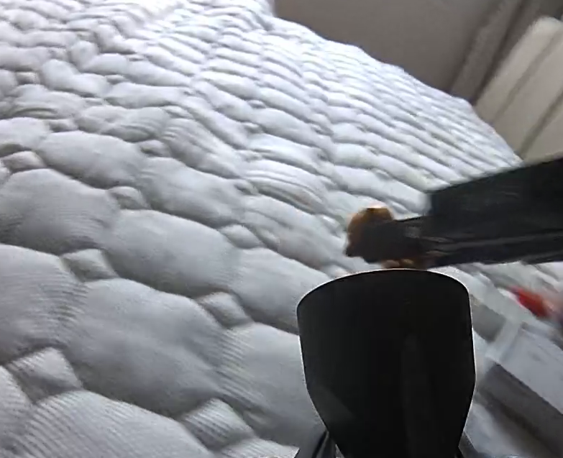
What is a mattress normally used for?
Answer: Sleeping or resting on
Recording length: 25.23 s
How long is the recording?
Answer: 25.23 s
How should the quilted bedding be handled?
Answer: Gently, without snagging the fabric
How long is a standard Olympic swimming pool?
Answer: A standard Olympic swimming pool is 50 metres long.
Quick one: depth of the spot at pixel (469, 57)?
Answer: 1997 mm
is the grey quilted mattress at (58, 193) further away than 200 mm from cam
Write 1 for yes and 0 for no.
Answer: 1
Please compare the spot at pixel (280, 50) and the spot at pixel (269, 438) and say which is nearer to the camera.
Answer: the spot at pixel (269, 438)
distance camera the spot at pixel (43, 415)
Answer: 166 mm
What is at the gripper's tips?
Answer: A small orange-brown object is at the tip of the dark gripper.
